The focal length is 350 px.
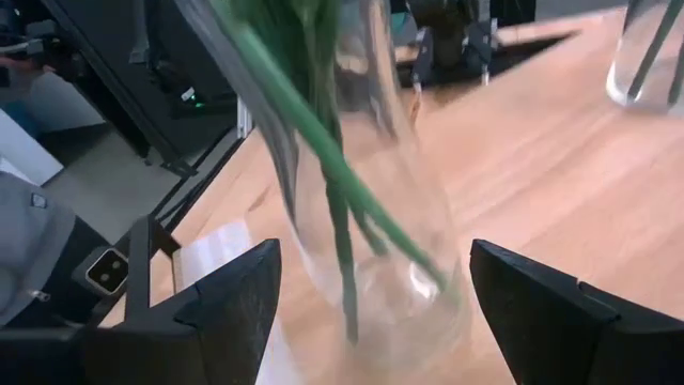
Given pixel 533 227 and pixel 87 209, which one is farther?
pixel 87 209

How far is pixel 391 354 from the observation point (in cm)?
13.4

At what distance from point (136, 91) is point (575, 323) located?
285.4cm

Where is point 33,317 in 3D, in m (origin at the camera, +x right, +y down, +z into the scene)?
(-0.557, 0.220, 0.605)

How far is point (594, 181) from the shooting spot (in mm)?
165

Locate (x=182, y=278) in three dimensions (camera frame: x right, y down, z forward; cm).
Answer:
(-9.7, 5.0, 20.1)

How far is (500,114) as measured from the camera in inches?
8.89

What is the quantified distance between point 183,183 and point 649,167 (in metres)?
2.86

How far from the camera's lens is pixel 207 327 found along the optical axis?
60mm

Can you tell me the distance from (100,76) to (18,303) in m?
2.18

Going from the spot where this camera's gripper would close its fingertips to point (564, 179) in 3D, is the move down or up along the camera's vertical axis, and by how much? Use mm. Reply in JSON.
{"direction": "up", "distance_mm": 25}

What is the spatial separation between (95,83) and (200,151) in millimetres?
841

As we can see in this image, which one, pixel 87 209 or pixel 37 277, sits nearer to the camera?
pixel 37 277

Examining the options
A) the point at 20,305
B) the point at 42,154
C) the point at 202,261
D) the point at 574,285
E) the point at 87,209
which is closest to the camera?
the point at 574,285

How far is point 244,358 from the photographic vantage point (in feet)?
0.25

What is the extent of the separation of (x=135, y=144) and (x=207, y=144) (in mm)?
581

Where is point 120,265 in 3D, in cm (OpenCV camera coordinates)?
(-28.5, 9.1, 42.8)

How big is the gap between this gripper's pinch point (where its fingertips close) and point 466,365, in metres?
0.06

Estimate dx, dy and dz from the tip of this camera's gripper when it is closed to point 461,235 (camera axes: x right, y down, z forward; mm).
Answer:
(43, 2, 56)

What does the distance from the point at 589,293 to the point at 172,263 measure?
0.21 m

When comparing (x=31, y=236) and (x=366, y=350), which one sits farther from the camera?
(x=31, y=236)

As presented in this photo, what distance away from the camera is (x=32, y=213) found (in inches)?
26.72

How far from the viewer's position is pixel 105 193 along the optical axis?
290.7cm

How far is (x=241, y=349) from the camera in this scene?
7.5 cm

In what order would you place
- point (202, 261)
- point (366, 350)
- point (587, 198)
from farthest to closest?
point (202, 261) > point (587, 198) > point (366, 350)

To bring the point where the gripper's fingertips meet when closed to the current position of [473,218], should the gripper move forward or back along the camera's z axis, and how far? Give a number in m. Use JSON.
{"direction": "forward", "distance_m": 0.061}

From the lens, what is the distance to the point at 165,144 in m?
2.63
